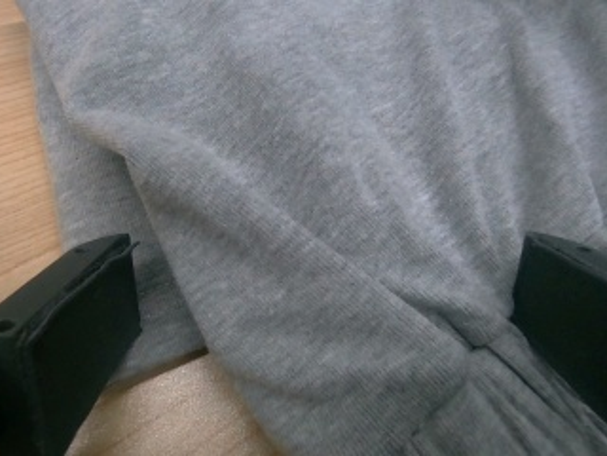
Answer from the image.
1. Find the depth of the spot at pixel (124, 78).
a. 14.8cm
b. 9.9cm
b
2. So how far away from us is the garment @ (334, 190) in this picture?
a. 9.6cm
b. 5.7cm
a
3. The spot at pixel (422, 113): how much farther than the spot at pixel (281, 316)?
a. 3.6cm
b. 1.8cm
a
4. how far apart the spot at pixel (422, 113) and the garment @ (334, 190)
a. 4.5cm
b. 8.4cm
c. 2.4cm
a
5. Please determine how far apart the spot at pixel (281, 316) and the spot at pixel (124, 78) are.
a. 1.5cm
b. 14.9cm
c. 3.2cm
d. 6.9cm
d
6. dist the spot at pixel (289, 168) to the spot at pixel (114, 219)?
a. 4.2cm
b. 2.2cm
a
